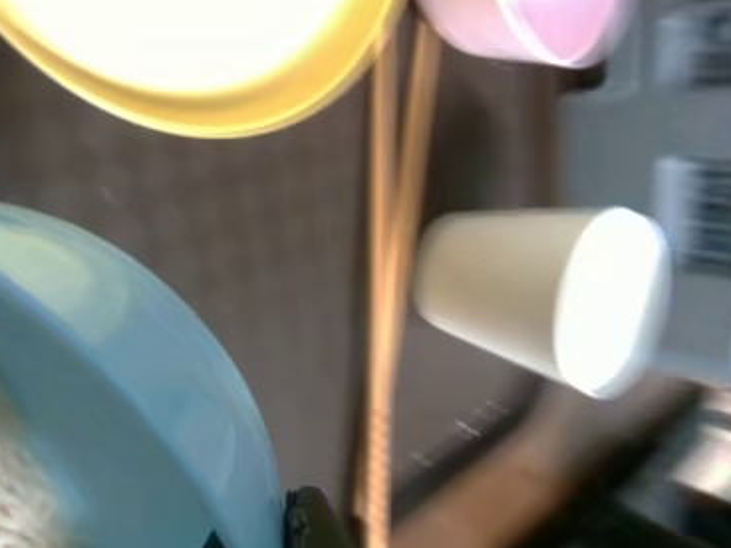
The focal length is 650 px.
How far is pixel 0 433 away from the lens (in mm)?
135

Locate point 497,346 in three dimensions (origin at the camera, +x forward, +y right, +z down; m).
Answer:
(0.289, 0.055, 0.031)

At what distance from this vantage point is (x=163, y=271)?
221mm

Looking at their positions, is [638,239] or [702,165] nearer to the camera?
[638,239]

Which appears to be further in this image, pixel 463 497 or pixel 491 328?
pixel 463 497

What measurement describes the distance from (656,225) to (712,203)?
28 millimetres

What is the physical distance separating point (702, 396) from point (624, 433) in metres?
0.105

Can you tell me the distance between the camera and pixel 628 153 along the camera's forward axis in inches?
14.64

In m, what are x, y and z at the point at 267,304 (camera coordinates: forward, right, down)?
(0.256, -0.040, 0.012)

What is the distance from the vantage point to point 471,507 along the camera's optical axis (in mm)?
387

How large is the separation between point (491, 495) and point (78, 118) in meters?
0.323

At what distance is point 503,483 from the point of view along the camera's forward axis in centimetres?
40.8

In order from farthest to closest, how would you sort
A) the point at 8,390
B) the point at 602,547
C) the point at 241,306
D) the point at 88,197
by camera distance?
1. the point at 602,547
2. the point at 241,306
3. the point at 88,197
4. the point at 8,390

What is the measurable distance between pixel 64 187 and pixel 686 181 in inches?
12.15

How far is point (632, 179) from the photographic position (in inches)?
14.77

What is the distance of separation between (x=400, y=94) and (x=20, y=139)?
0.165 meters

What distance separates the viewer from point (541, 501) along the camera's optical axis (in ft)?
1.468

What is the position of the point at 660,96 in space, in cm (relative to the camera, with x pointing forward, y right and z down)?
(35.2, 14.7, -9.0)

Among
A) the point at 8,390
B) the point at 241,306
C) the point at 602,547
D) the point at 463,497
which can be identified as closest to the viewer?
the point at 8,390

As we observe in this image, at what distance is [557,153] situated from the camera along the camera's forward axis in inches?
15.25

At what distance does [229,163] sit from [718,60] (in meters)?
0.245

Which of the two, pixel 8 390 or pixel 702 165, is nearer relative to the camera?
pixel 8 390

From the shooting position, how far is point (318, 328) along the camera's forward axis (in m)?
0.279
